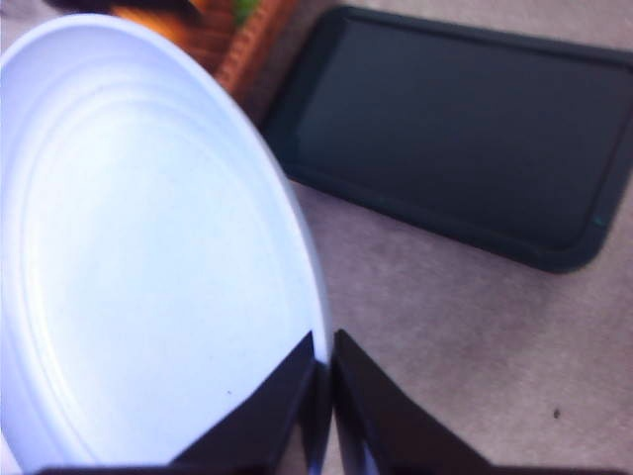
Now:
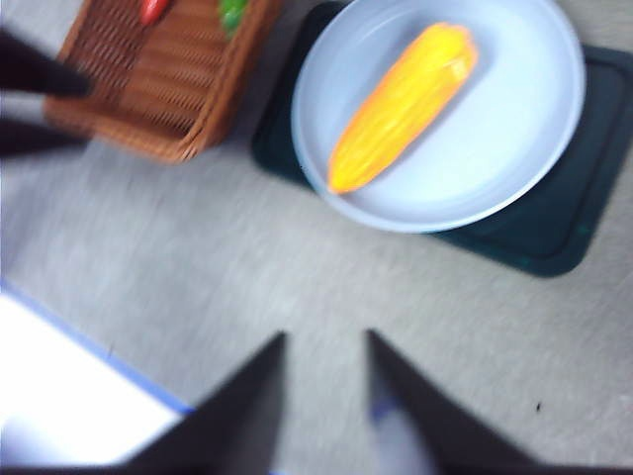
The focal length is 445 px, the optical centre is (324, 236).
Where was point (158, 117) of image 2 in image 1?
hidden
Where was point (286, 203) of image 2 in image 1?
hidden
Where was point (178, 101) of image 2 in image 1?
hidden
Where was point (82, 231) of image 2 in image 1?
hidden
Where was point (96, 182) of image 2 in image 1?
hidden
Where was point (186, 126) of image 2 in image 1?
hidden
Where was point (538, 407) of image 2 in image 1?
[556, 413]
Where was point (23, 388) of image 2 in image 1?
out of view
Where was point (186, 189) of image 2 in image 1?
hidden
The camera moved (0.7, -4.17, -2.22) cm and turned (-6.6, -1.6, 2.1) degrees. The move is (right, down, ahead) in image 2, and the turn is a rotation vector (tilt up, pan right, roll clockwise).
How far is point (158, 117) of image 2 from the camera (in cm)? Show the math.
Same point in image 1: hidden, so can't triangulate
Depth: about 41.5 cm
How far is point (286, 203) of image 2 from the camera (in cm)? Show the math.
Same point in image 1: hidden, so can't triangulate
Depth: about 37.1 cm
